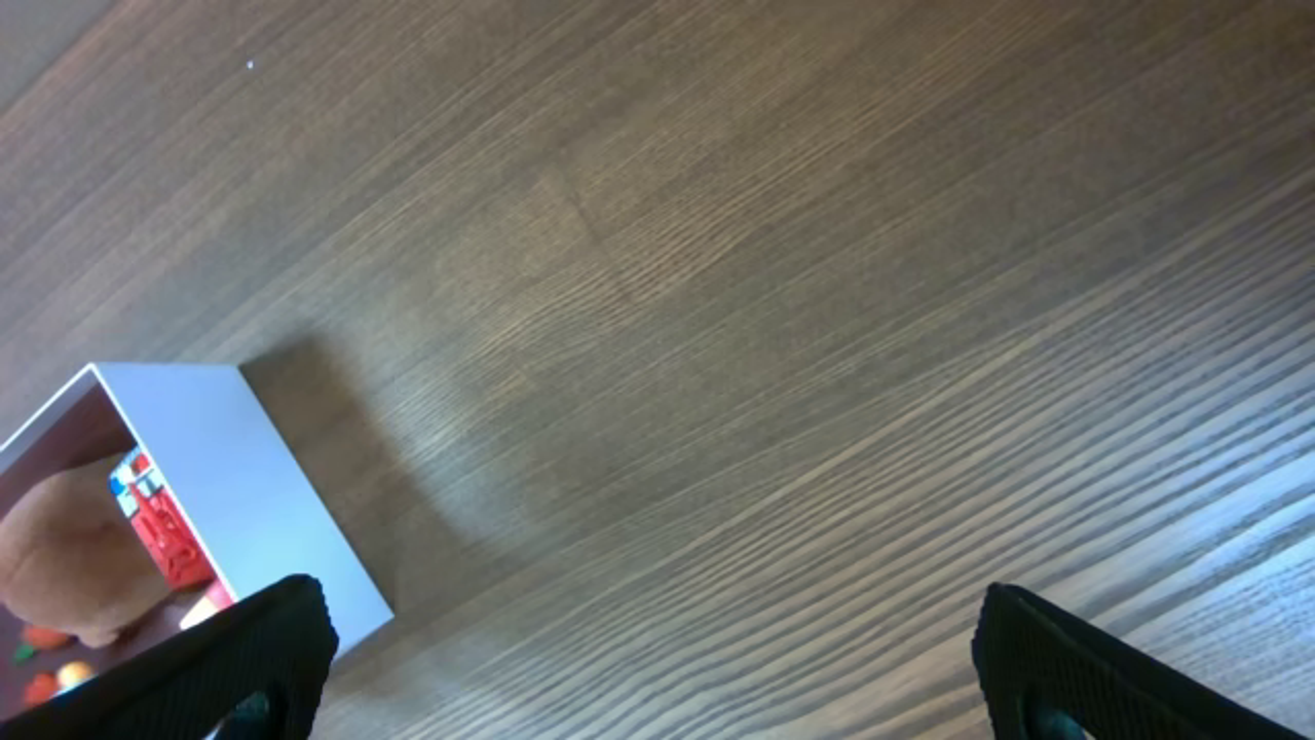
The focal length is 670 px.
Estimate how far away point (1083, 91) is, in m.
0.323
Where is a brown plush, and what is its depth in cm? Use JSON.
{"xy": [85, 584], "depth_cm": 35.8}
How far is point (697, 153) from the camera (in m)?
0.364
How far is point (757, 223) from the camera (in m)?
0.356
